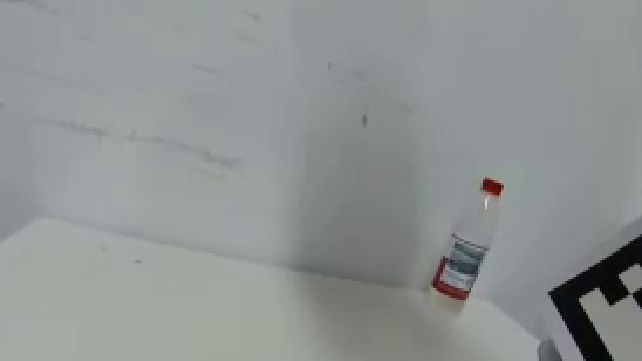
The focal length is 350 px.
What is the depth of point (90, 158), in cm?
44.7
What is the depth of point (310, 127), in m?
0.53
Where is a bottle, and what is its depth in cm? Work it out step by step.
Position in the image: (460, 268)
Edge pixels: (447, 296), (495, 181)
Span in the image = sqrt((495 - 447)**2 + (296 - 181)**2) = 125 px
Real span ~ 19.8 cm
Distance = focal length * real span / span in the image = 350 * 19.8 / 125 = 55.4 cm
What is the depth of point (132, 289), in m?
0.36
